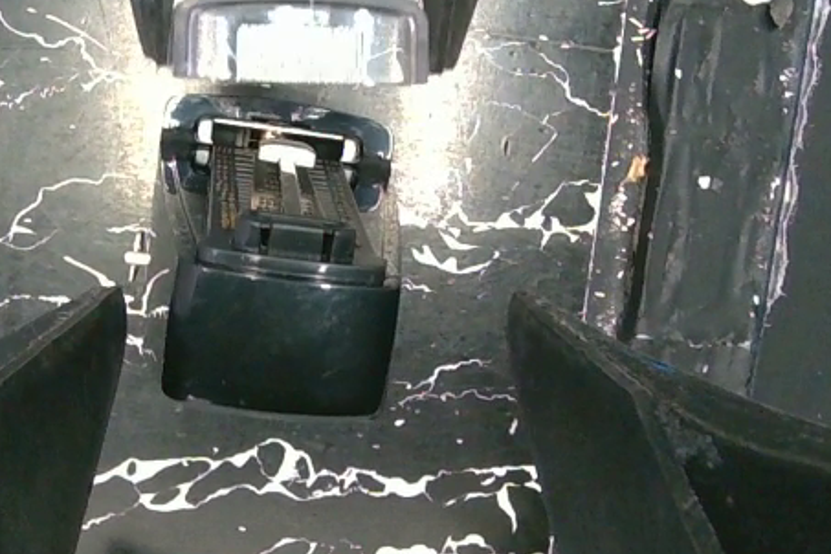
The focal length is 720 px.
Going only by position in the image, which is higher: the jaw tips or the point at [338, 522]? The jaw tips
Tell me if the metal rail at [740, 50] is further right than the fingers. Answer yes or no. Yes
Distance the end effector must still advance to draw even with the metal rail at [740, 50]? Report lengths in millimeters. Approximately 194 mm
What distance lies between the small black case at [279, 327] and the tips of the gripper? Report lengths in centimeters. Approximately 3 cm
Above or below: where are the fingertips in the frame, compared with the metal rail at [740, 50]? Below
